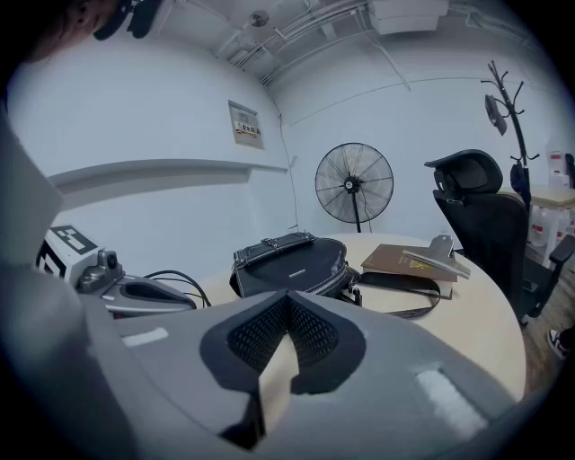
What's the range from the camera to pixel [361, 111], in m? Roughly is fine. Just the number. 1.17
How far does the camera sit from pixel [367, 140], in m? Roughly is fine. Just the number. 1.23
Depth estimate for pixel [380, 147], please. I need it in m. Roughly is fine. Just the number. 1.18
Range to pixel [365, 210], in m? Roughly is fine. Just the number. 1.23
